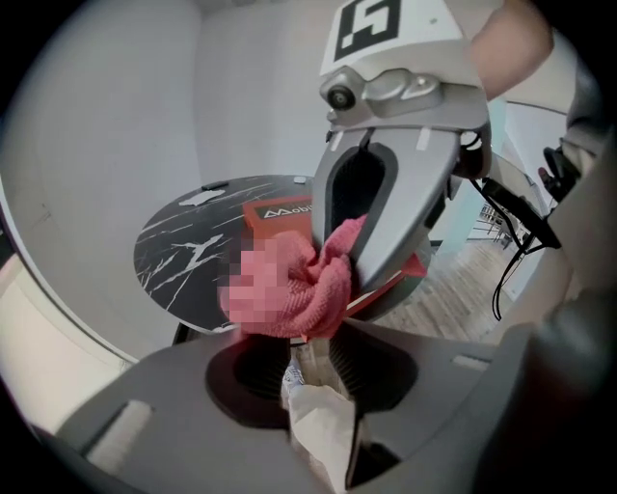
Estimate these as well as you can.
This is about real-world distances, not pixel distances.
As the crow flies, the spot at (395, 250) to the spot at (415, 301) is 1131 millimeters.
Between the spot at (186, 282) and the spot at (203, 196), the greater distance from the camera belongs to the spot at (203, 196).
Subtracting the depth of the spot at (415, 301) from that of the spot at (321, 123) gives -131 millimeters.
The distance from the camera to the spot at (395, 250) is 75 millimeters.
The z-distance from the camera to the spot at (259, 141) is 766 millimeters.
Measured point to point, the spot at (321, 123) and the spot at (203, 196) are 805 millimeters apart.
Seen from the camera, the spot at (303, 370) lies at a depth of 548 millimeters.
